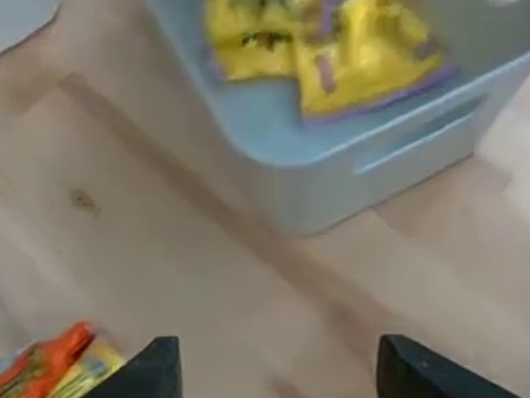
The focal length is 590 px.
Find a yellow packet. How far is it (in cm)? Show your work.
Position in the image: (377, 60)
Edge pixels: (300, 86), (425, 24)
Size in pixels = sqrt((425 - 300)^2 + (86 - 24)^2) = 140 px
Real size ≈ 7.4 cm
Distance from the camera = focal length * real size / size in pixels = 590 * 7.4 / 140 = 31.2 cm
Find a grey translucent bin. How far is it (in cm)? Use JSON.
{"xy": [321, 170], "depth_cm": 21.4}
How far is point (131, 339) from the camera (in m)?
0.272
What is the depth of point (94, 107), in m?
0.322
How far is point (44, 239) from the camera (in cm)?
29.5
